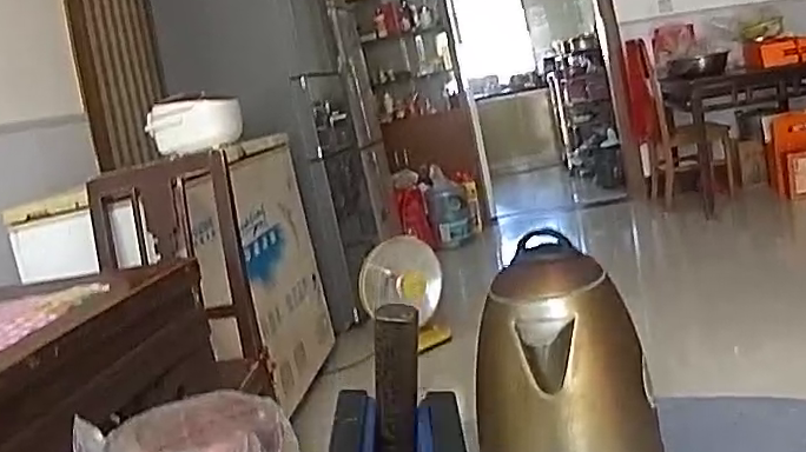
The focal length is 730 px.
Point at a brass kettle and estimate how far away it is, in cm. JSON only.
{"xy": [562, 385], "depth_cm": 51.4}
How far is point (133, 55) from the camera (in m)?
2.832
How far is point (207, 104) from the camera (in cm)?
233.8
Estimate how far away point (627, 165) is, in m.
4.410
